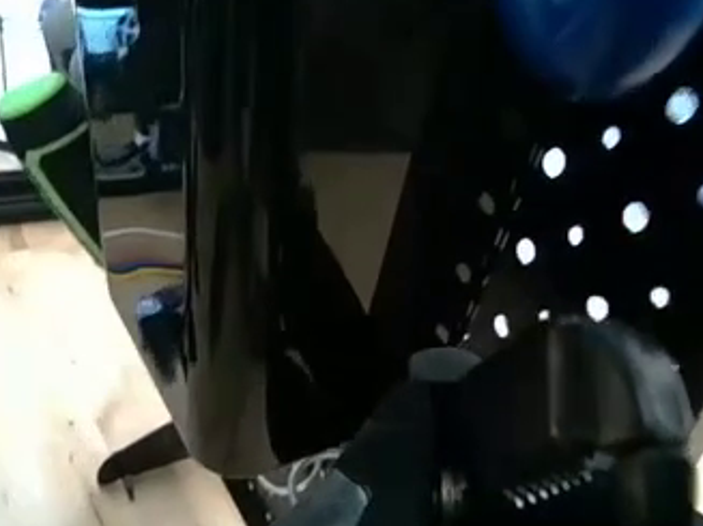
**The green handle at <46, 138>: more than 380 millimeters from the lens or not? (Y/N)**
N.

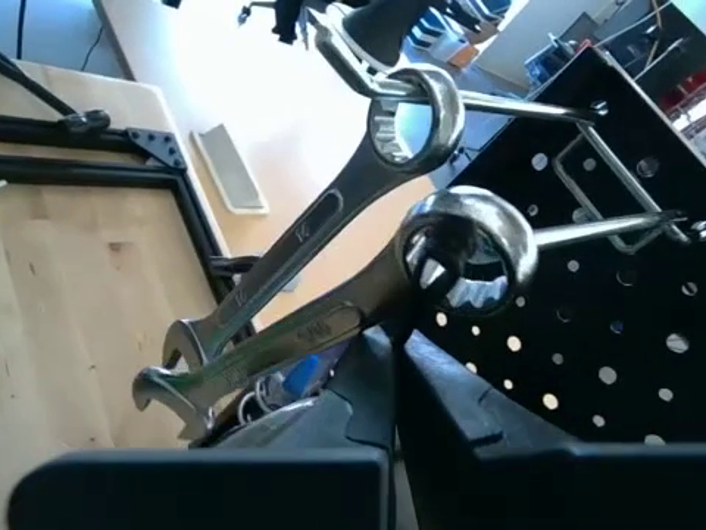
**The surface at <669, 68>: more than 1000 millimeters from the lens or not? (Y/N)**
Y.

